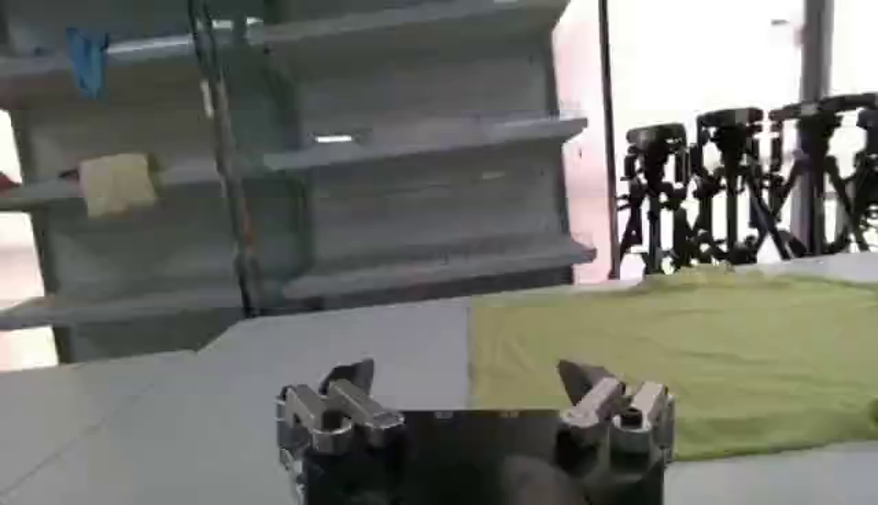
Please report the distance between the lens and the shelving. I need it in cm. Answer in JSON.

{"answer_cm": 121}

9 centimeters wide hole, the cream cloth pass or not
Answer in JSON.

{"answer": false}

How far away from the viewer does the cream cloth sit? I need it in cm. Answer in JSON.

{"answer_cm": 123}

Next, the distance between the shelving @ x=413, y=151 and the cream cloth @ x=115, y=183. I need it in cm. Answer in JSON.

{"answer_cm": 82}

